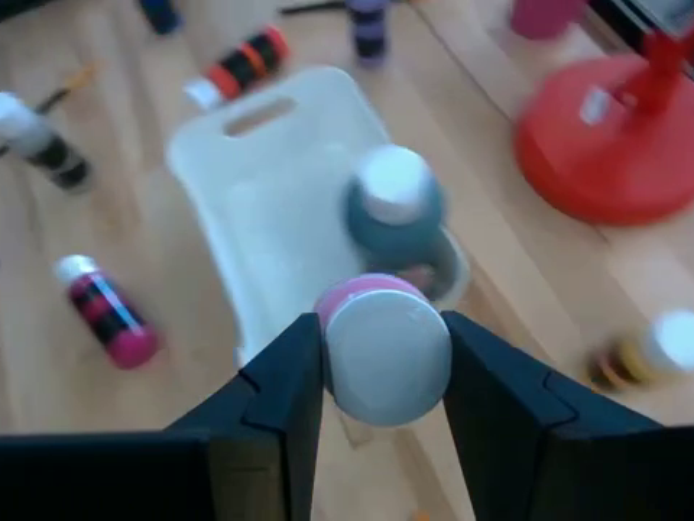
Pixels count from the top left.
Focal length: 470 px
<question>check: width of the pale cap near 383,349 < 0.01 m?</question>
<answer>No</answer>
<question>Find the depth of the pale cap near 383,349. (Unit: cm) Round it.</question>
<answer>9 cm</answer>
